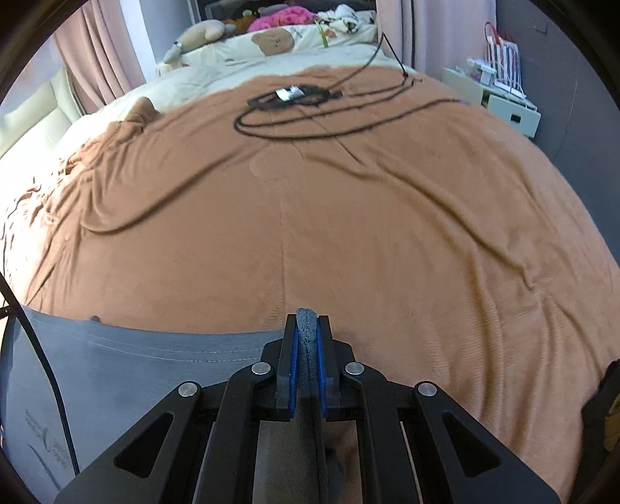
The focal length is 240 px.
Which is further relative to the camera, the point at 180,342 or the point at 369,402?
the point at 180,342

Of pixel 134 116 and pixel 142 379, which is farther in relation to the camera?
pixel 134 116

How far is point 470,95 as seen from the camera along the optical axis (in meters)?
0.766

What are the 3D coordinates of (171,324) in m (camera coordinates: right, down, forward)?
(-0.089, 0.043, 0.142)

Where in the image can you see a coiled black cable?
[310, 113]

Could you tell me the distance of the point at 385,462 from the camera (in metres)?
0.040

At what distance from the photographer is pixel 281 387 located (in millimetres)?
70

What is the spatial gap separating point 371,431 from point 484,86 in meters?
1.268

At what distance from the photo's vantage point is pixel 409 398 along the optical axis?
6.6 centimetres

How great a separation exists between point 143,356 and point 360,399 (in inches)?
5.44

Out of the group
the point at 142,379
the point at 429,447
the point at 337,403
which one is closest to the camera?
the point at 429,447

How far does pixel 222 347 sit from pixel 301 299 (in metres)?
0.053

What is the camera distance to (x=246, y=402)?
0.060 metres

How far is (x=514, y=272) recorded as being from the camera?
0.129 metres

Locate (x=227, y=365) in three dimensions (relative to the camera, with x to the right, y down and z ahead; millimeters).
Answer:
(-44, 57, 122)

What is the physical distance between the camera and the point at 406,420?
0.063 meters

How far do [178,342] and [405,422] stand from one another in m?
0.129

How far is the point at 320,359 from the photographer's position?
0.278ft

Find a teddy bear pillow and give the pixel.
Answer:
(273,41)
